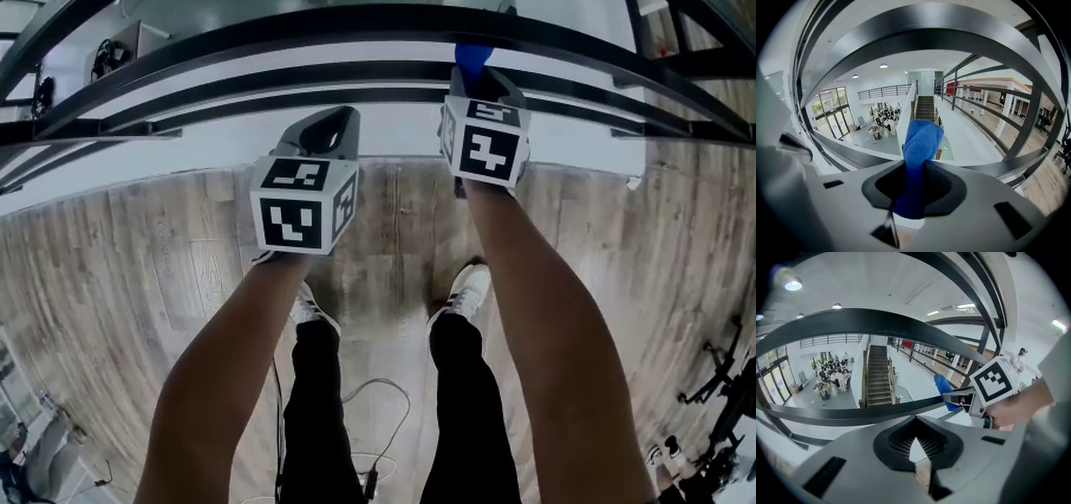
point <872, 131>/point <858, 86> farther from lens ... point <858, 86>
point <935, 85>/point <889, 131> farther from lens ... point <889, 131>
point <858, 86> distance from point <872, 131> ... 18.7 ft
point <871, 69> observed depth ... 16.5 ft
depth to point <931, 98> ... 17.6 ft
